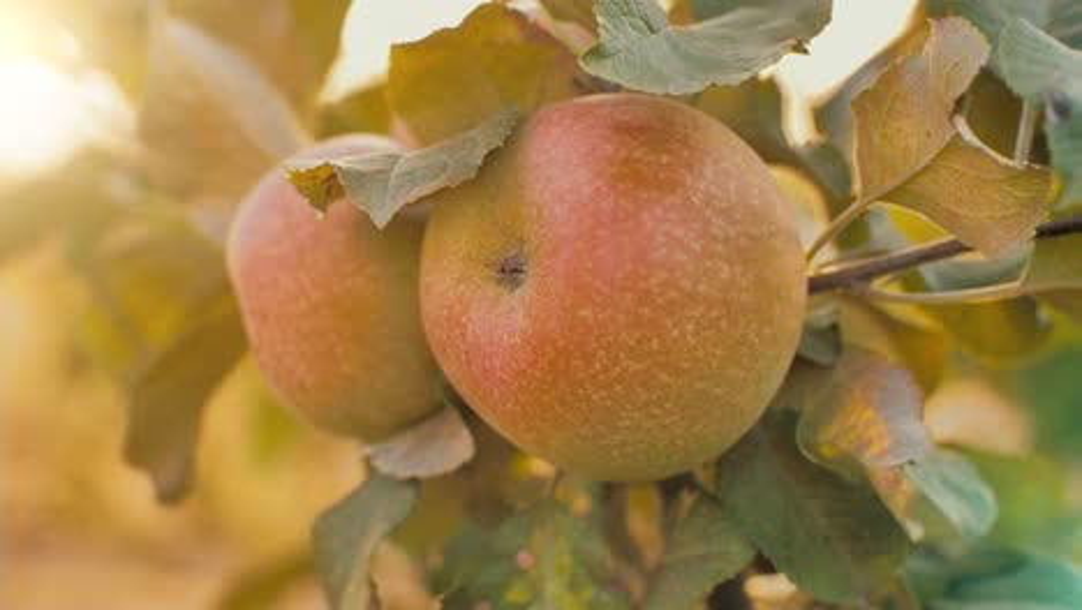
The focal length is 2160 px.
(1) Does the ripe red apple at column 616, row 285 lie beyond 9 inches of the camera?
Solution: Yep
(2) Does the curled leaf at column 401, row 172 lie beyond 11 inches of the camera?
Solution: Yep
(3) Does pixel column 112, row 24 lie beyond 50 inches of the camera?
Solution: Nope
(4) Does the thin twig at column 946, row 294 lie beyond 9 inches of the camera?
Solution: Yep
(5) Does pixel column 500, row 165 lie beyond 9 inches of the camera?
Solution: Yep
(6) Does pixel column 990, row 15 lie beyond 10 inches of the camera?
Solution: Yep
